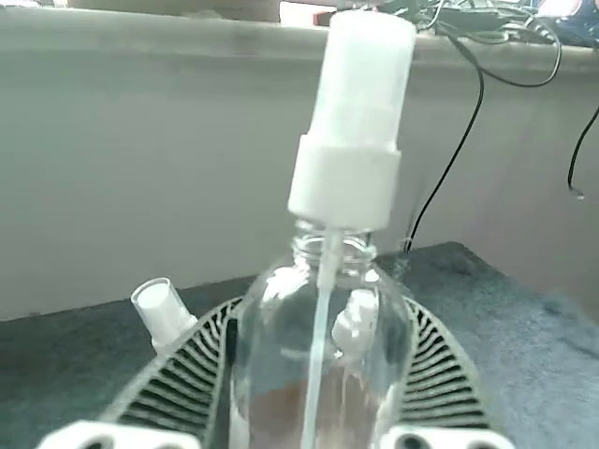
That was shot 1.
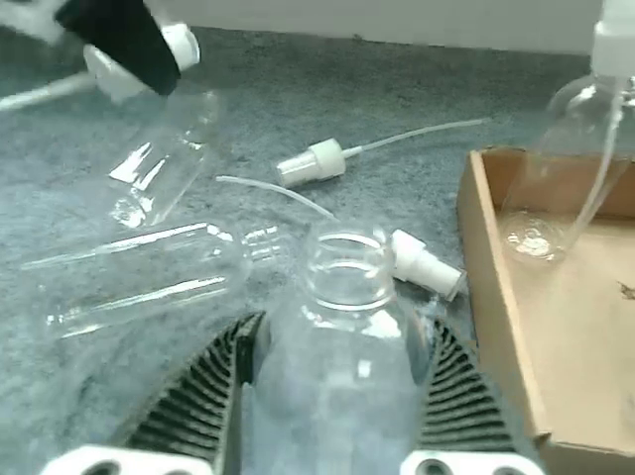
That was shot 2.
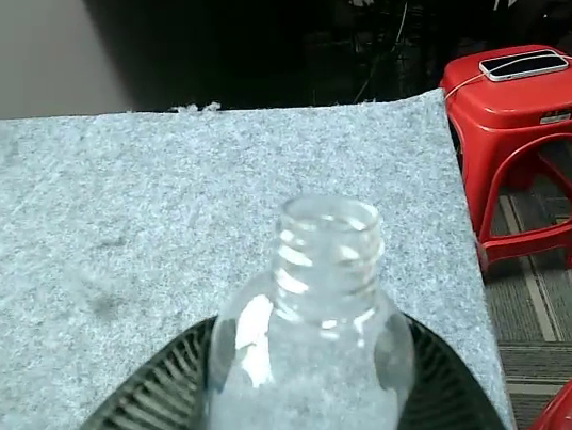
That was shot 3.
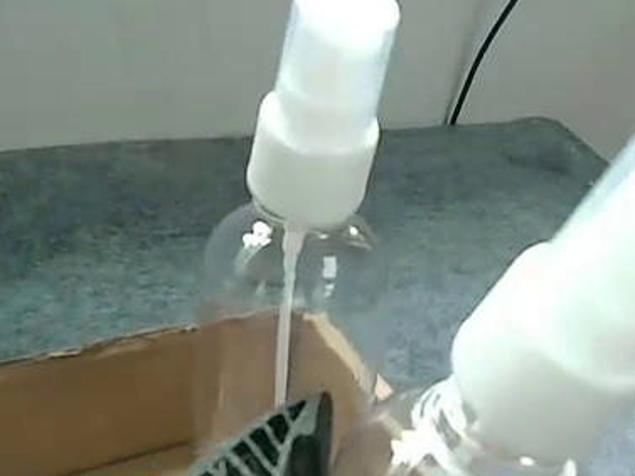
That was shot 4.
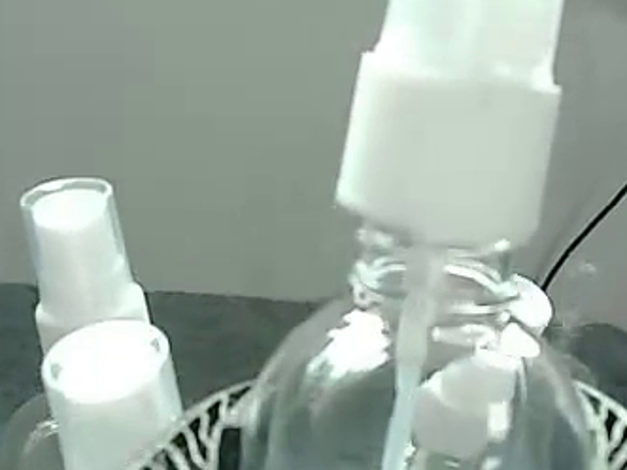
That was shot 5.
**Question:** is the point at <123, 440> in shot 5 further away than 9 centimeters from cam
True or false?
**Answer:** true

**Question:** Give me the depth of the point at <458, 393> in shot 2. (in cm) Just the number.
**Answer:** 9.1

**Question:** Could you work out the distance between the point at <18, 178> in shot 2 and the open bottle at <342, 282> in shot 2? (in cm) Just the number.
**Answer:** 27.2

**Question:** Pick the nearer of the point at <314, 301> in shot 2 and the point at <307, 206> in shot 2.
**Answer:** point at <314, 301> in shot 2

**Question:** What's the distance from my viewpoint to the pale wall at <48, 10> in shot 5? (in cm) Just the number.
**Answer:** 38.5

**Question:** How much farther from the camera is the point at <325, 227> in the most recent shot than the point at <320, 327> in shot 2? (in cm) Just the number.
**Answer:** 37.8

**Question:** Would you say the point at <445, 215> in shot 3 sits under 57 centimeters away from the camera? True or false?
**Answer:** true

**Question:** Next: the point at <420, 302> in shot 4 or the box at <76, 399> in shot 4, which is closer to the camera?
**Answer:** box at <76, 399> in shot 4

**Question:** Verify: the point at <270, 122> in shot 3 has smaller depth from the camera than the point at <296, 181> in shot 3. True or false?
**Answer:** false

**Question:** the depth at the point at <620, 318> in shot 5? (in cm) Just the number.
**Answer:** 59.1

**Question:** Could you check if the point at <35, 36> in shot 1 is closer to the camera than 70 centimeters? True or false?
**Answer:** true

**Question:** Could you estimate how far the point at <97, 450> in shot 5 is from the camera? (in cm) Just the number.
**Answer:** 12.7

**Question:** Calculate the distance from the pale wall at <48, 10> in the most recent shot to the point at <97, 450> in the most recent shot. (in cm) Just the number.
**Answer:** 30.1

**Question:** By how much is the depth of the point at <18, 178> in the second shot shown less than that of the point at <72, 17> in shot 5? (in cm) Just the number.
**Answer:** 10.7

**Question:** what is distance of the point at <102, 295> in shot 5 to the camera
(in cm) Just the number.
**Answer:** 17.8

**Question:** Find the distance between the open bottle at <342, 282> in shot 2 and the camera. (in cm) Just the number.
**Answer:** 10.3

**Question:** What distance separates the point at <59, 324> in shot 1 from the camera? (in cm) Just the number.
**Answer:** 39.0

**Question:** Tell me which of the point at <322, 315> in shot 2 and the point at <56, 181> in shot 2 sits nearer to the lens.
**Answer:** point at <322, 315> in shot 2

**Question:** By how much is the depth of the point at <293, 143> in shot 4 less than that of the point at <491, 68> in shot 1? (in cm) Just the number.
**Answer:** 34.2

